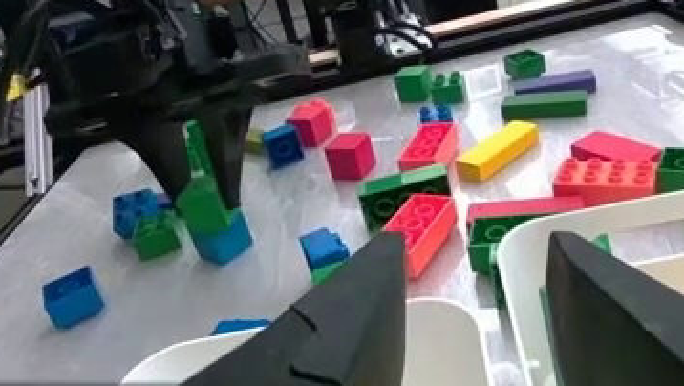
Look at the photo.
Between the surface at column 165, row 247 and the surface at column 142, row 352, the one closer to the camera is the surface at column 142, row 352.
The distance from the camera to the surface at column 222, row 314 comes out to 0.419 meters.
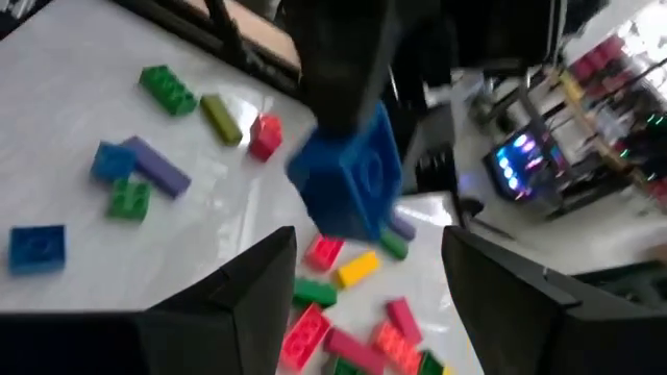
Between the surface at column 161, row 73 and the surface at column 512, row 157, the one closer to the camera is the surface at column 161, row 73.
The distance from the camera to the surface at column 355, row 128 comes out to 0.090 meters.
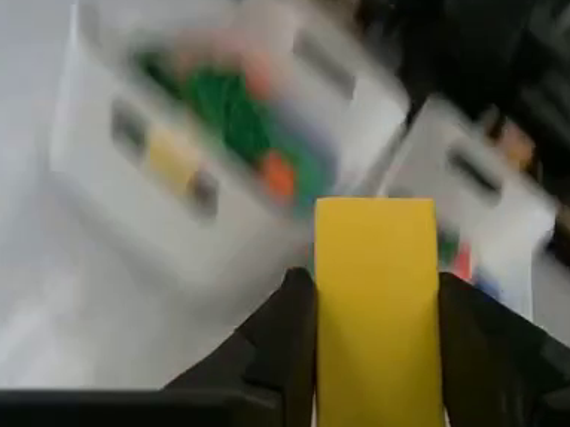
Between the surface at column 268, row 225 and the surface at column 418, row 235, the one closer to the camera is the surface at column 418, row 235.
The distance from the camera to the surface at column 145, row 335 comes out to 0.213 meters.
